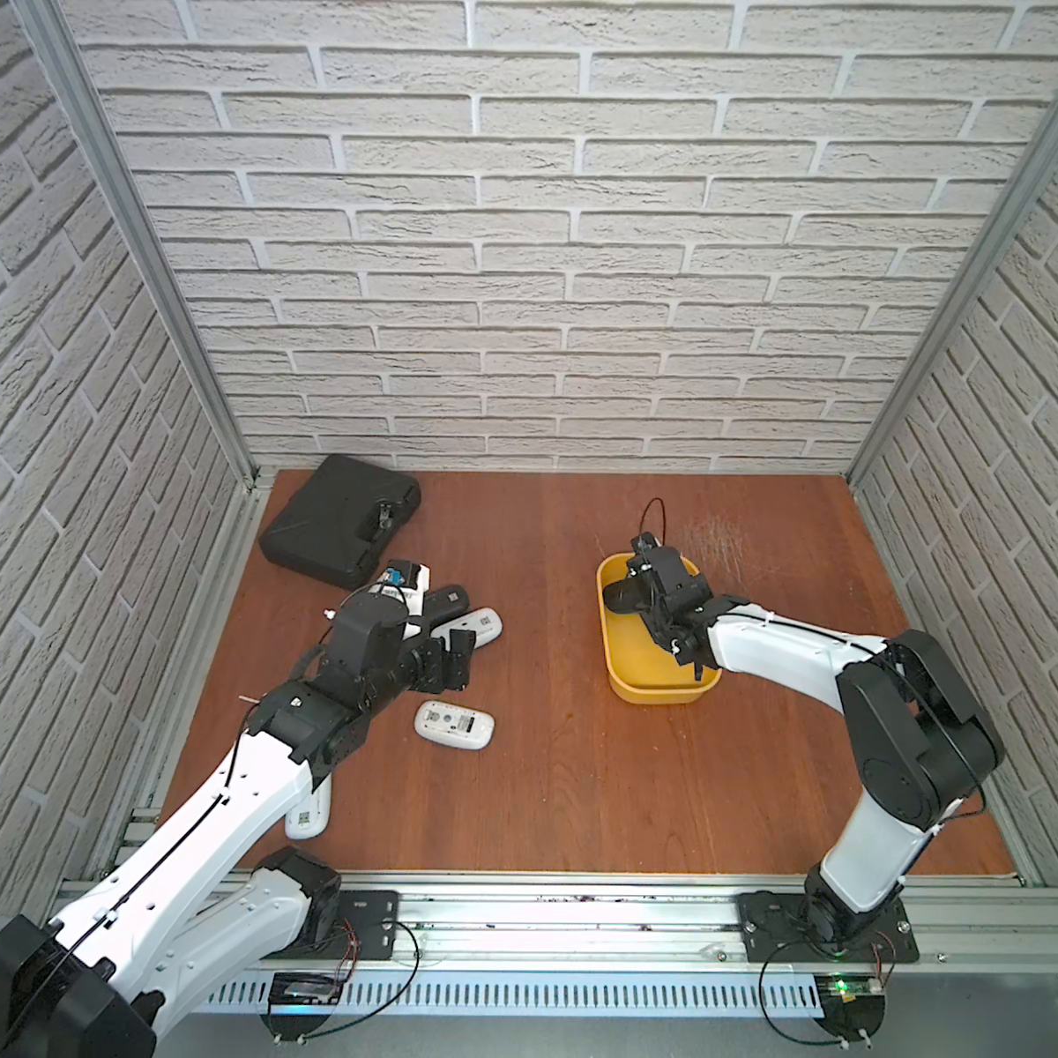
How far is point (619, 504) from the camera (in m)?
1.195
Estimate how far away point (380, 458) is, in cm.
124.8
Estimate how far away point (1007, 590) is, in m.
0.885
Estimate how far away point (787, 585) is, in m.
1.078
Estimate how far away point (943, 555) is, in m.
1.018
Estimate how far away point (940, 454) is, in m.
1.029
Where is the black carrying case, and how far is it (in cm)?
(333, 528), 107.0 cm
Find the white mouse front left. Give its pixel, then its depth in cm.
(309, 818), 81.3 cm
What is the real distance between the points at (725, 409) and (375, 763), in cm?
83.6
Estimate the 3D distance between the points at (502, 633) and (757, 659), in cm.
45.9
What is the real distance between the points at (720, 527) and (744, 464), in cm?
18.1
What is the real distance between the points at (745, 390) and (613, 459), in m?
0.272
